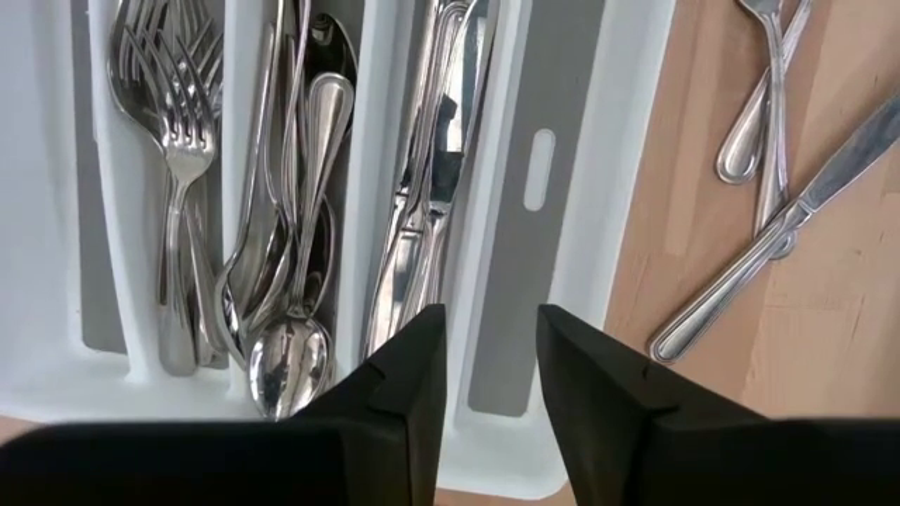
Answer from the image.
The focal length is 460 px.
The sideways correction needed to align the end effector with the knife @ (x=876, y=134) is 208 mm to the right.
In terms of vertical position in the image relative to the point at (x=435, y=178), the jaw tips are further down.
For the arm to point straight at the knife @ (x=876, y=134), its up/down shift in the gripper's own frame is 31 mm up.
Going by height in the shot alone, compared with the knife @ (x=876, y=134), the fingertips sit lower.
